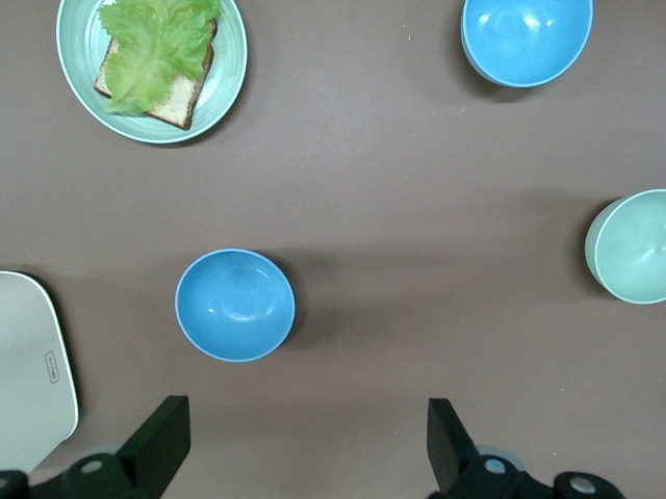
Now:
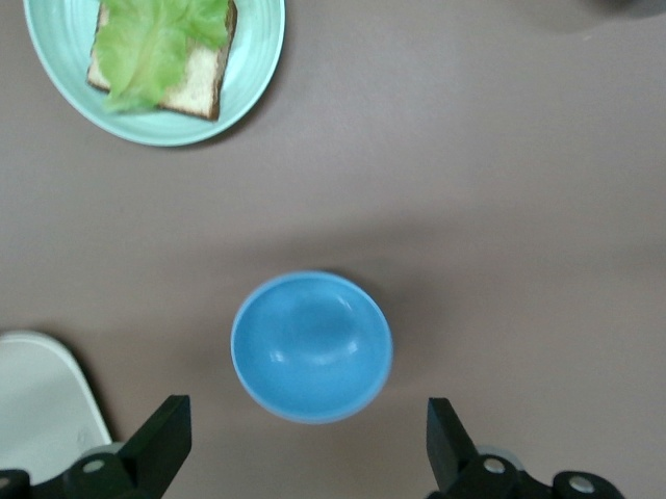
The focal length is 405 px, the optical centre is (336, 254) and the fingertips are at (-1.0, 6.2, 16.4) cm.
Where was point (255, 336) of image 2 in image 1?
[195, 292]
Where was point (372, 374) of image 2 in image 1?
[279, 333]
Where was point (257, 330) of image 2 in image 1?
[197, 288]
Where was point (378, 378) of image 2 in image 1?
[283, 336]
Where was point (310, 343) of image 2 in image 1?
[237, 305]
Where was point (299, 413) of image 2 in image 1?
[220, 353]
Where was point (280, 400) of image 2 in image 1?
[208, 342]
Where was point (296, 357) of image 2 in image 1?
[225, 313]
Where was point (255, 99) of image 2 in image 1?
[219, 117]
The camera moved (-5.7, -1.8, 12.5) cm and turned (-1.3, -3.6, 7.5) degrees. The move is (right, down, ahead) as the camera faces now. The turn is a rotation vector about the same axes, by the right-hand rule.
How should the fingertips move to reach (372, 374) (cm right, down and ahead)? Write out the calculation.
Match in image 1: (279, 333)
Lens distortion: small
Without the rotation = (279, 333) rotated by (1.3, 3.6, -7.5) degrees = (315, 328)
Disparity in x = 315 - 372 = -57 px
Pixels from centre = 315 - 336 = -21 px
Depth = (focal length · move right - pixels from centre · move ahead) / disparity = (405 · (-5.7) - (-21) · 12.5) / (-57) = (-2308.5 - (-262.5)) / (-57) = -2046 / (-57) = 35.9 cm
Right of the camera = (x - centre x) · depth / focal length = (372 - 336) · 35.9 / 405 = 3.2 cm
Down from the camera = (y - centre y) · depth / focal length = (374 - 254) · 35.9 / 405 = 10.6 cm
Offset = (right, down, depth) - fingertips = (3.2, 10.6, 35.9) - (-1.0, 6.2, 16.4) = (4.2, 4.4, 19.5) cm
Between the fingers? no
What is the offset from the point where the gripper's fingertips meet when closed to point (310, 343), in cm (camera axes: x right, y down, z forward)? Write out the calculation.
Match in image 1: (237, 305)
Lens distortion: small
Without the rotation = (237, 305) rotated by (1.3, 3.6, -7.5) degrees = (271, 306)
Disparity in x = 271 - 310 = -39 px
Pixels from centre = 271 - 336 = -65 px
Depth = (focal length · move right - pixels from centre · move ahead) / disparity = (405 · (-5.7) - (-65) · 12.5) / (-39) = (-2308.5 - (-812.5)) / (-39) = -1496 / (-39) = 38.4 cm
Right of the camera = (x - centre x) · depth / focal length = (310 - 336) · 38.4 / 405 = -2.5 cm
Down from the camera = (y - centre y) · depth / focal length = (343 - 254) · 38.4 / 405 = 8.4 cm
Offset = (right, down, depth) - fingertips = (-2.5, 8.4, 38.4) - (-1.0, 6.2, 16.4) = (-1.5, 2.2, 22.0) cm
Between the fingers? no
